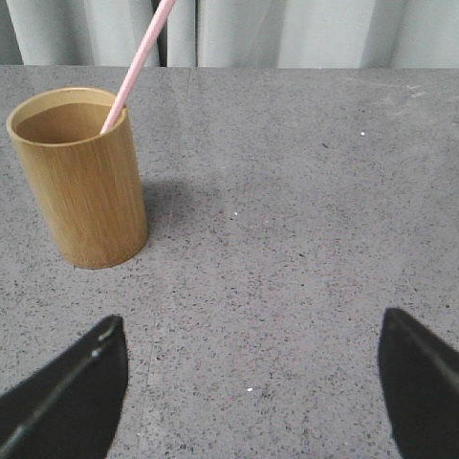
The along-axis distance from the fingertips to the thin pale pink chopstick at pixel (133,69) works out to 247 millimeters.
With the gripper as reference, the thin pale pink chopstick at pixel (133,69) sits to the left.
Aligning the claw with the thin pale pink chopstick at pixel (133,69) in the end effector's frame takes 88 millimeters to the left and 52 millimeters up.
